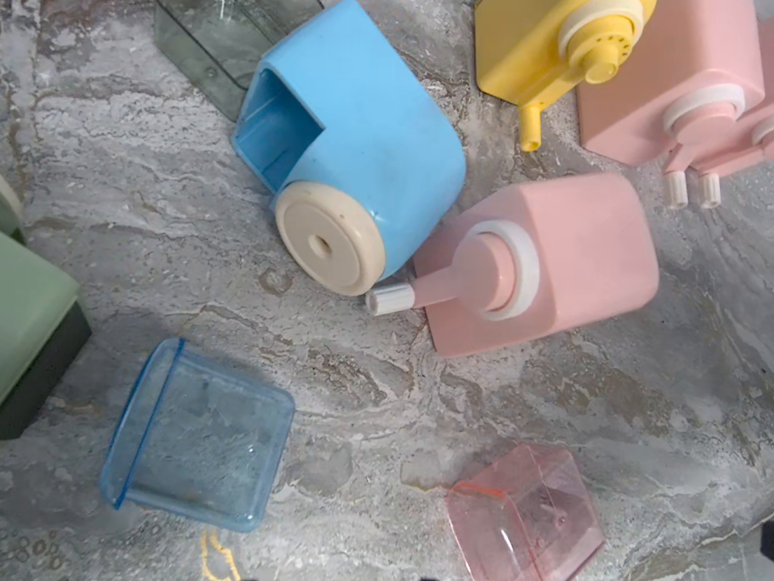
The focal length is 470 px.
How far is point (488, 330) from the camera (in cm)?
18.9
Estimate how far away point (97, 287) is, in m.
0.175
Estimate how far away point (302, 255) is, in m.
0.194
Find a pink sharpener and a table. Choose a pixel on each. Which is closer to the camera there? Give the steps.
Pink sharpener: pixel (551, 265), depth: about 16.2 cm
Table: pixel (698, 419), depth: about 30.3 cm
Comparison: 16.2 < 30.3
Closer to the camera: pink sharpener
